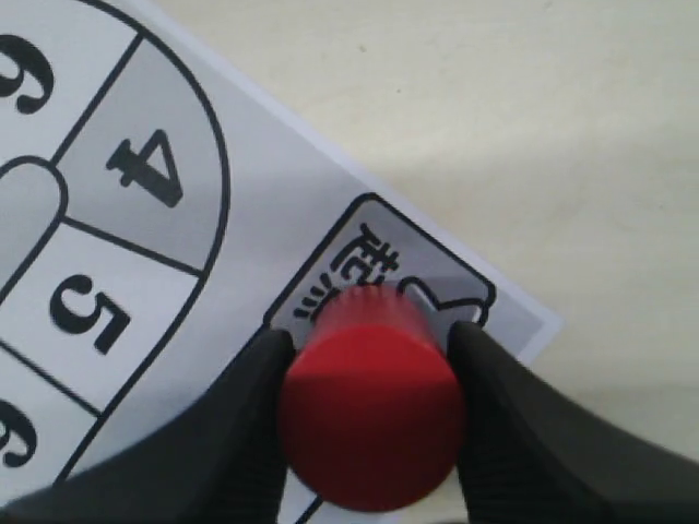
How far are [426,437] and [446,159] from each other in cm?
8.3

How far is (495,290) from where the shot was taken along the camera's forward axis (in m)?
0.155

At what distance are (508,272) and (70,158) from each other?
13.0 cm

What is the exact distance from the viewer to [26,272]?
0.527ft

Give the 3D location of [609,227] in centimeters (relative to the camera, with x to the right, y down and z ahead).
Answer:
(7.3, -0.4, 15.2)

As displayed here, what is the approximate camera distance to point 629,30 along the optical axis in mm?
147

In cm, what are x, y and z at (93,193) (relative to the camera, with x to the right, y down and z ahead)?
(-7.4, -1.4, 15.7)

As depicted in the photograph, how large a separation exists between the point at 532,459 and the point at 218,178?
11.6 centimetres

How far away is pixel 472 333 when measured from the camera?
10.9cm

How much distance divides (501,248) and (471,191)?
18 mm

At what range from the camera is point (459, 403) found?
0.094 metres

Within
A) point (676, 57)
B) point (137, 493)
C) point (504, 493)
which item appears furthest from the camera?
point (676, 57)

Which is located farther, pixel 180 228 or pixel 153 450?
pixel 180 228

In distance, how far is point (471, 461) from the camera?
100 millimetres

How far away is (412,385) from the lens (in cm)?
9.3

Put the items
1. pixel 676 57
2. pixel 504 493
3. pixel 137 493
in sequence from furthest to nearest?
pixel 676 57, pixel 504 493, pixel 137 493

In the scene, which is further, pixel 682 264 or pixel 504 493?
pixel 682 264

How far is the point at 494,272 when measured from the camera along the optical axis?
0.507 feet

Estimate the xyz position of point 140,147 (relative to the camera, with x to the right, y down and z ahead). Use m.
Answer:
(-0.060, -0.027, 0.155)

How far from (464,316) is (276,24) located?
0.322 ft

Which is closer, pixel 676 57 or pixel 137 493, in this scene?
pixel 137 493

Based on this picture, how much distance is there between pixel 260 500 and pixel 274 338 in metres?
0.031

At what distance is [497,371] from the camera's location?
0.299 ft
